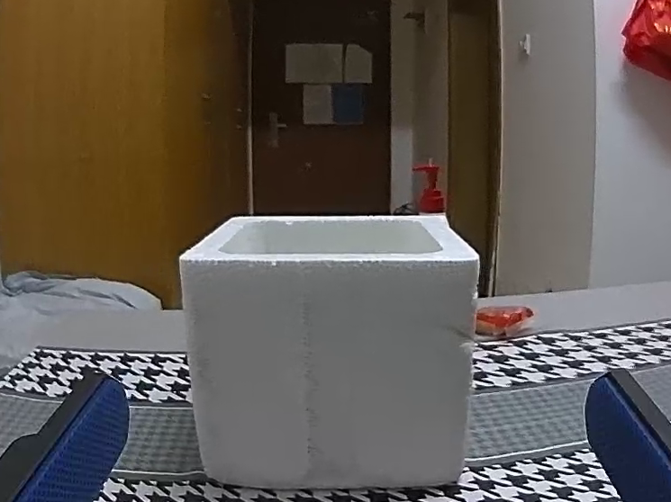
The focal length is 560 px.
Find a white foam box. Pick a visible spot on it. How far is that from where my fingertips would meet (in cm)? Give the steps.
Where the fingertips would meet: pixel (354, 359), depth ≈ 13.1 cm
White foam box: pixel (329, 333), depth ≈ 32.0 cm
Ahead = object depth − fingertip depth = 32.0 − 13.1 = 18.9 cm
Right of the fingertips ≈ -1.5 cm
Down from the fingertips ≈ 3.5 cm
Total distance = √(ahead² + right² + down²) = √(18.9² + (-1.5)² + 3.5²) = 19.3 cm
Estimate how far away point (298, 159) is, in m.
4.079
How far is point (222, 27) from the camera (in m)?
2.543
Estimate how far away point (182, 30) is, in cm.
172.4
